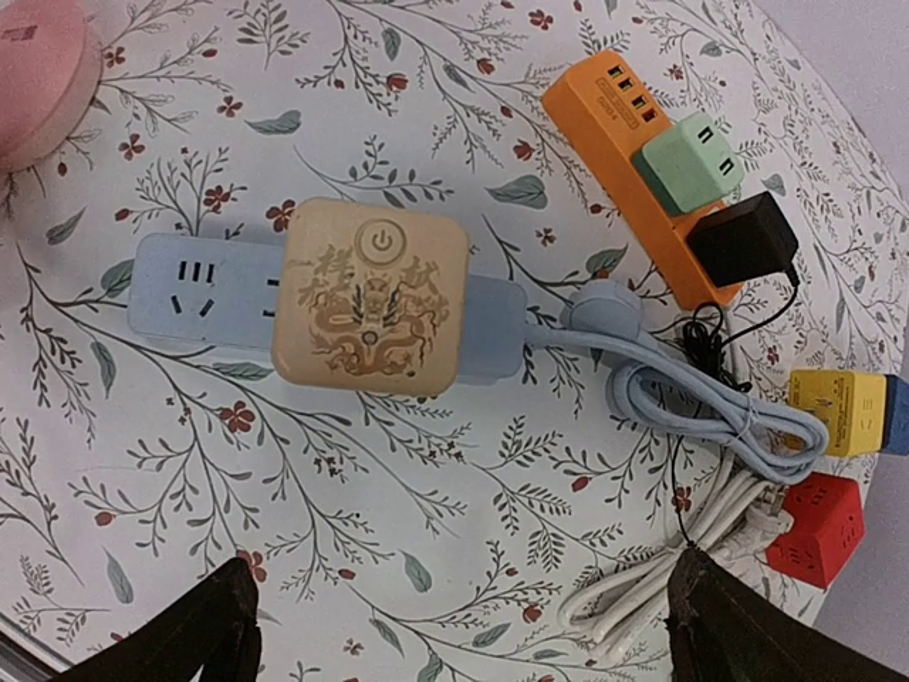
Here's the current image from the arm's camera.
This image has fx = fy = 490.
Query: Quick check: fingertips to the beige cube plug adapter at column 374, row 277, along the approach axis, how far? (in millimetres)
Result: 71 mm or so.
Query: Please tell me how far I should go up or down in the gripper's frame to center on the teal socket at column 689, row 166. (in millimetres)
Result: The TCP, moving up or down in the end effector's frame to center on the teal socket at column 689, row 166, needs to go 76 mm up.
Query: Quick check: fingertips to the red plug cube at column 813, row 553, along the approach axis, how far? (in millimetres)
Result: 96 mm or so.
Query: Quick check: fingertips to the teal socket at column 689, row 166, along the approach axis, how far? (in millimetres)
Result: 152 mm or so.
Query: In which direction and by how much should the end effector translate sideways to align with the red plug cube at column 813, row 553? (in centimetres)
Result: 23.9 cm to the right.
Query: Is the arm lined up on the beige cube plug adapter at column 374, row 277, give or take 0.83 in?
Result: nope
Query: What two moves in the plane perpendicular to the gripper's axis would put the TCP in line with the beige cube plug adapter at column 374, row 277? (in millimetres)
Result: Move the gripper 25 mm to the left and 45 mm up.
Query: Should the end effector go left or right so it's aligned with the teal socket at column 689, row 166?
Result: I'm going with right.
